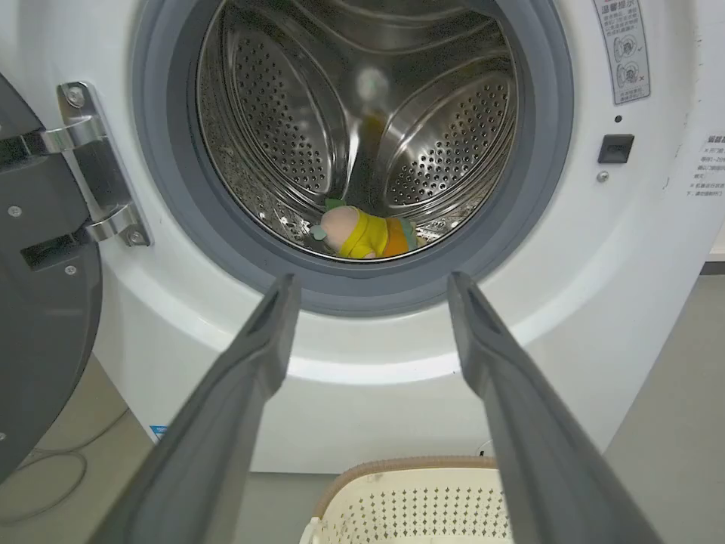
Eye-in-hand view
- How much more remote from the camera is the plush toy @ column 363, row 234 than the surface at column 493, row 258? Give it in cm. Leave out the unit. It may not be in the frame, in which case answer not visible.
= 18.6
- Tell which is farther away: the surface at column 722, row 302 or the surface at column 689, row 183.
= surface at column 722, row 302
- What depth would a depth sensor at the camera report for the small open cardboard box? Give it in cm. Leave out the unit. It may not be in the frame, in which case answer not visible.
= not visible
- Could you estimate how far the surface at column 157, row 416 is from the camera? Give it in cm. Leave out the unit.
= 48.9
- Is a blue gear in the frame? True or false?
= false
